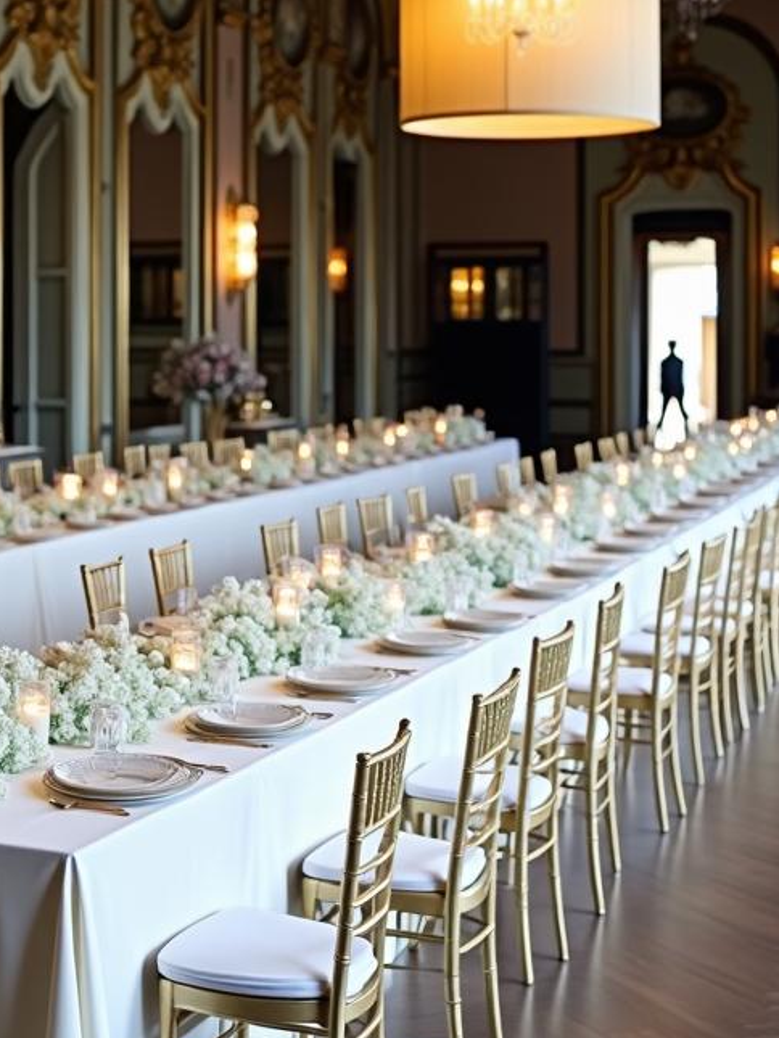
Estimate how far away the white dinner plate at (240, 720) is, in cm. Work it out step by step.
Edge pixels: (185, 720), (310, 724)
Real size ≈ 32.7 cm
Size in the image = √((310 - 185)² + (724 - 720)²) = 125 px
Focal length ≈ 1990 px
Depth = focal length · real size / size in the image = 1990 · 32.7 / 125 = 520.6 cm
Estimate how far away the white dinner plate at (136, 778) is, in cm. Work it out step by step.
Edge pixels: (44, 774), (208, 774)
Real size ≈ 37.7 cm
Size in the image = 208 - 44 = 164 px
Depth = focal length · real size / size in the image = 1990 · 37.7 / 164 = 457.5 cm
